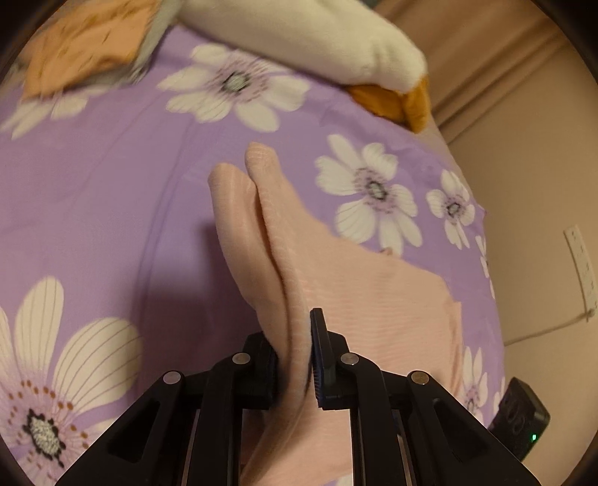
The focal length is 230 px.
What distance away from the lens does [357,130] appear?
382mm

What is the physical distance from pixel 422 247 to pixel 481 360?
12.27 inches

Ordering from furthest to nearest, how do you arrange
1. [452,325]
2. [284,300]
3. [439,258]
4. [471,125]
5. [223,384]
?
[471,125] → [439,258] → [452,325] → [284,300] → [223,384]

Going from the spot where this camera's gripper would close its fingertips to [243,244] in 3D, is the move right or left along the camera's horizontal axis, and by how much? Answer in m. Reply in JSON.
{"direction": "left", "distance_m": 0.026}

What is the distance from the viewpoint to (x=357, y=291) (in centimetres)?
24.0

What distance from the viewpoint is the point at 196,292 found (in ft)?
0.56

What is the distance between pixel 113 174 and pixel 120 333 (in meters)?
0.15

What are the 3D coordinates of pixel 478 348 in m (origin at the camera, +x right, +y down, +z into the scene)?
(0.399, 0.202, 0.364)

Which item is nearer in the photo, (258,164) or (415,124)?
(258,164)

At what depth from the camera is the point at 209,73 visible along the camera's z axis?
280 millimetres

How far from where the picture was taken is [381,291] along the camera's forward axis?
0.26 meters

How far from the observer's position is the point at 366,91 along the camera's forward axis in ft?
1.19

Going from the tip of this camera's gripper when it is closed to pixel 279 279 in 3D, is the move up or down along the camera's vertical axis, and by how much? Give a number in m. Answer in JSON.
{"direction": "up", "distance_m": 0.024}

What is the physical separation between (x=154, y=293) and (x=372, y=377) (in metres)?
0.16

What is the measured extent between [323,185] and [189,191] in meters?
0.18

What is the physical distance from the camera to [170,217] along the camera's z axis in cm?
18.2

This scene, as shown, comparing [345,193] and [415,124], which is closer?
[345,193]

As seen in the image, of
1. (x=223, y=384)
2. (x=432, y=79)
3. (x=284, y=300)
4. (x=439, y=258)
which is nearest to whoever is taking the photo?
(x=223, y=384)

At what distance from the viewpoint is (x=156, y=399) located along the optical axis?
0.167 feet

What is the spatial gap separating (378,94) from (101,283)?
1.713 feet

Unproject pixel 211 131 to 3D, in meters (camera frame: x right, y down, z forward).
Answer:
(-0.110, -0.159, 0.247)

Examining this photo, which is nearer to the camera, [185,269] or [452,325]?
[185,269]

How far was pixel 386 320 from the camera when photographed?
9.48 inches

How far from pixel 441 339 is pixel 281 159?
33.8 centimetres

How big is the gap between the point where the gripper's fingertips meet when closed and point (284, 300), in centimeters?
2.7

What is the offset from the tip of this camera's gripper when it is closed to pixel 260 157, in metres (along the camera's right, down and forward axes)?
(-0.026, -0.106, 0.022)

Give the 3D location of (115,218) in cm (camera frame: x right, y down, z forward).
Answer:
(-16.0, -3.4, 15.4)
